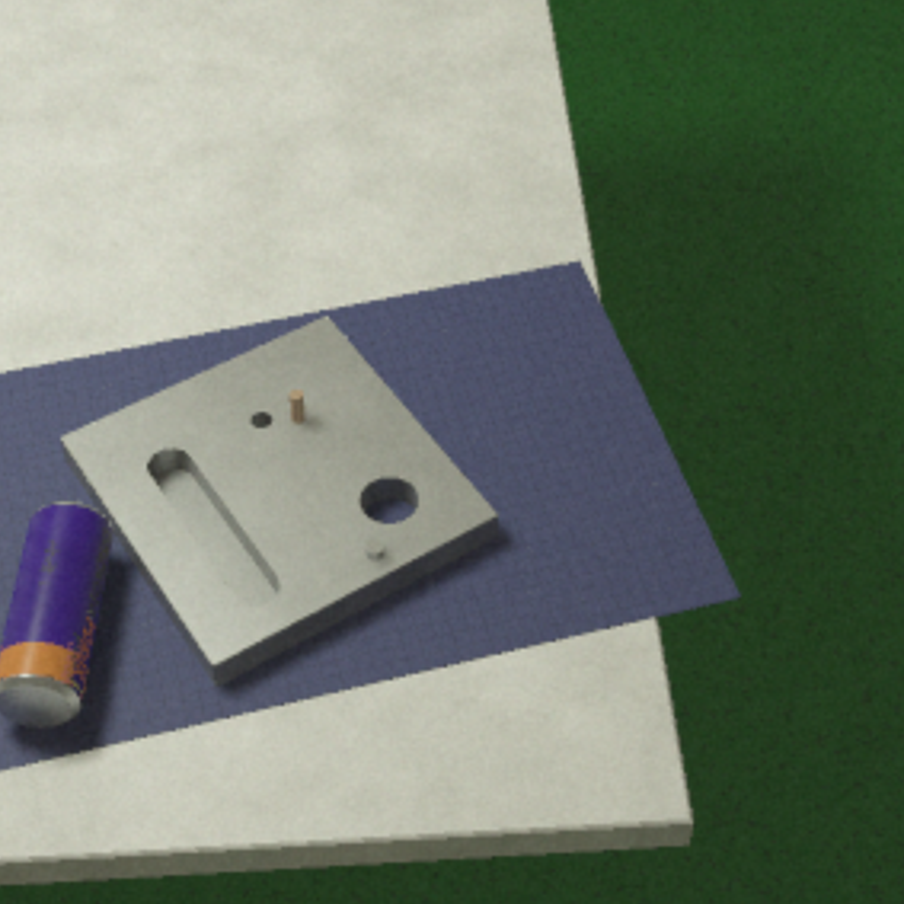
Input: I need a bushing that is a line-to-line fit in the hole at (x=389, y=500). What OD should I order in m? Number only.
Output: 0.04
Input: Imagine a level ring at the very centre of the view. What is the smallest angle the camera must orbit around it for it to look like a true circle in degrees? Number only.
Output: 40
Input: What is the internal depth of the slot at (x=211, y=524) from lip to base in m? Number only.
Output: 0.02
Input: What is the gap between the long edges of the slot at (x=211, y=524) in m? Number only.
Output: 0.03
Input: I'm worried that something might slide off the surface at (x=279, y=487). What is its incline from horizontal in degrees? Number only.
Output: 0
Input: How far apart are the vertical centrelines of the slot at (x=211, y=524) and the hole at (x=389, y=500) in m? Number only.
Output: 0.11
